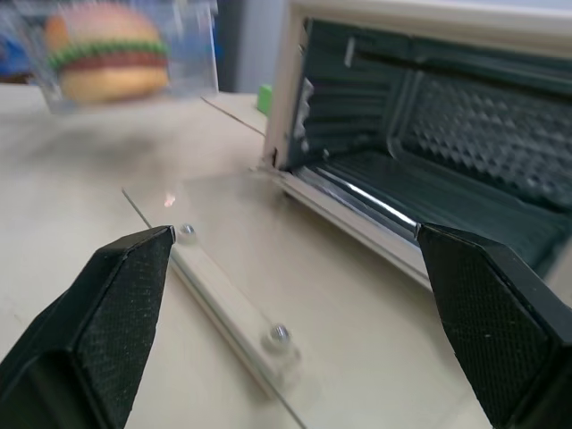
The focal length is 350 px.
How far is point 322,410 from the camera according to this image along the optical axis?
0.573 ft

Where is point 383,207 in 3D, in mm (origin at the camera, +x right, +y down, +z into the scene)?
(91, -5, 311)

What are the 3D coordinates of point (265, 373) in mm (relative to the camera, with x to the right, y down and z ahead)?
(-8, 85, 187)

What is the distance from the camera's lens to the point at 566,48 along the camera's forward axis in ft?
0.584

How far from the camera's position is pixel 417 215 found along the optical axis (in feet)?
0.999

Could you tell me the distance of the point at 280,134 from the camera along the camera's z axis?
0.343m

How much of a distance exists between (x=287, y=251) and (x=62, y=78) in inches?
9.67

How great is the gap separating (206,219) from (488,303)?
275 millimetres

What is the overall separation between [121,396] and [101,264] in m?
0.025

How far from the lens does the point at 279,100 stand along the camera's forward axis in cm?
33.0

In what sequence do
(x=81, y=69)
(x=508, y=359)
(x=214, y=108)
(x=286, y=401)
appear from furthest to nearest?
(x=214, y=108)
(x=81, y=69)
(x=286, y=401)
(x=508, y=359)

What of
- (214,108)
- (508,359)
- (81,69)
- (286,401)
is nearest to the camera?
(508,359)

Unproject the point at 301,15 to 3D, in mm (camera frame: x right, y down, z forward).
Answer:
(18, -166, 295)

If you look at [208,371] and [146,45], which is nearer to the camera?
[208,371]

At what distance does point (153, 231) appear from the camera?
9.1 centimetres

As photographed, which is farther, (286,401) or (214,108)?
(214,108)

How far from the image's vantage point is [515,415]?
0.062m

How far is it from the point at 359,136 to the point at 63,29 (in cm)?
30.7

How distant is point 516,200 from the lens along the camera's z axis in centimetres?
35.0

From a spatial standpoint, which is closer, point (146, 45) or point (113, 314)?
point (113, 314)

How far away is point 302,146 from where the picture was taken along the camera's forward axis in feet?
1.187

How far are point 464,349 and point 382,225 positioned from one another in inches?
8.57

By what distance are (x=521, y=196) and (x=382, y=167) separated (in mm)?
140
